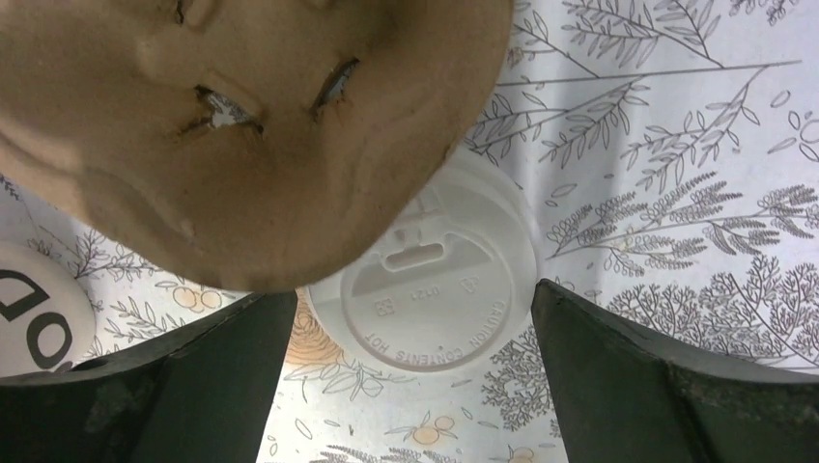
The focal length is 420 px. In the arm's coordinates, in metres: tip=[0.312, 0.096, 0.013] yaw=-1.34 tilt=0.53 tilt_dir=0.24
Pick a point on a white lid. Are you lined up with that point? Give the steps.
White lid: at (435, 290)
Spot straight below the gripper: (411, 287)
Gap right in the image ≈ 0.009 m
Gap up in the image ≈ 0.000 m
Image right, in the arm's axes = (cos(yaw), sin(yaw)) = (cos(-1.34), sin(-1.34)) = (0.229, -0.973)
Image up, in the arm's axes = (-sin(yaw), cos(yaw)) = (0.973, 0.229)
Move = gap right · image right + gap up · image up = 0.009 · (0.229, -0.973) + 0.000 · (0.973, 0.229) = (0.002, -0.009) m
Goal = tip + move = (0.312, 0.096) + (0.002, -0.009) = (0.314, 0.087) m
Length of the move = √(0.002² + (-0.009)²) = 0.009 m
Lined up (within 0.02 m)? 0.009 < 0.02, so yes
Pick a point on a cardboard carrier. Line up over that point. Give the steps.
Cardboard carrier: at (241, 125)
Spot straight below the gripper: (411, 287)
Gap right in the image ≈ -0.049 m
Gap up in the image ≈ 0.057 m
Image right, in the arm's axes = (cos(yaw), sin(yaw)) = (cos(-1.34), sin(-1.34)) = (0.229, -0.973)
Image up, in the arm's axes = (-sin(yaw), cos(yaw)) = (0.973, 0.229)
Move = gap right · image right + gap up · image up = -0.049 · (0.229, -0.973) + 0.057 · (0.973, 0.229) = (0.044, 0.061) m
Goal = tip + move = (0.312, 0.096) + (0.044, 0.061) = (0.356, 0.157) m
Length of the move = √(0.044² + 0.061²) = 0.075 m
Lined up before moving (within 0.02 m)? 0.075 ≥ 0.02, so no
